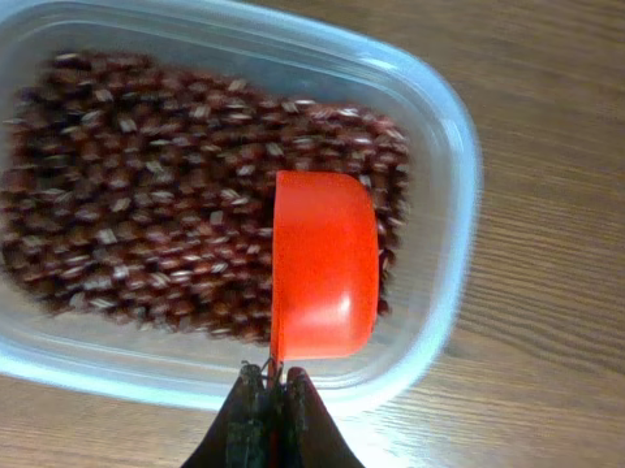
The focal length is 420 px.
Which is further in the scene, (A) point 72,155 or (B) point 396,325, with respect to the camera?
(B) point 396,325

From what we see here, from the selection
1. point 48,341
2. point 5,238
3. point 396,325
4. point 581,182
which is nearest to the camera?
point 5,238

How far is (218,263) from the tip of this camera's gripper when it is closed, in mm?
66

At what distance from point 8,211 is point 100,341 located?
0.266 feet

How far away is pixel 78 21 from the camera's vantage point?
0.120 meters

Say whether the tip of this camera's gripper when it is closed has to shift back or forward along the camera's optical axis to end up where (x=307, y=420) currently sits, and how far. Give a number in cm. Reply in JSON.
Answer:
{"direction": "back", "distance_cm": 2.7}

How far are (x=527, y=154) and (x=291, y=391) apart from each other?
8.05 inches

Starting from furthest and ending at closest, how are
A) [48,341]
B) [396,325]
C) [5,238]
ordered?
[396,325] > [48,341] > [5,238]

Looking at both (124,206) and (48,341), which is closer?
(124,206)

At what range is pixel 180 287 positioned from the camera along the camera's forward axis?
147mm

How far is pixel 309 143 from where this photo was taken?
15.6 centimetres

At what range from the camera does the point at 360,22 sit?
208 millimetres

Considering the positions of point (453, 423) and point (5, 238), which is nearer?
point (5, 238)

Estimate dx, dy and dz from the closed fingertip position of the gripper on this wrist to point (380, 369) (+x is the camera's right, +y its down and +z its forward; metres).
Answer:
(0.041, 0.033, 0.119)

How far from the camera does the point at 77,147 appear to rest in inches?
5.43

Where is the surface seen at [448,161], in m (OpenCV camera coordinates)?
(0.068, -0.036, 0.218)

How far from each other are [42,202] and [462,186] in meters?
0.188

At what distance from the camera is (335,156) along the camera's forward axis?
6.23 inches

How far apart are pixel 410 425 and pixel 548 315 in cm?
9.4

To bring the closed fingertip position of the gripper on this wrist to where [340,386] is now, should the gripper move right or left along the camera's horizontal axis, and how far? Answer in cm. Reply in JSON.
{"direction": "right", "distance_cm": 2.1}

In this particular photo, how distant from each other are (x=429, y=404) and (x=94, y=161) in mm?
192

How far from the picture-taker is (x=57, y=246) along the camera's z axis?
13.4 centimetres

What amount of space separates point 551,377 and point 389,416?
9.1cm

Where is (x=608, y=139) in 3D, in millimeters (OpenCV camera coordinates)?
(160, -51, 239)

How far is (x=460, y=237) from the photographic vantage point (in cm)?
22.1

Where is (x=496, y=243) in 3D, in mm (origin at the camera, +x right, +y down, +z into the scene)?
(95, 5, 226)

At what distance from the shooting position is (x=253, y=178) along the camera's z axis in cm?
15.2
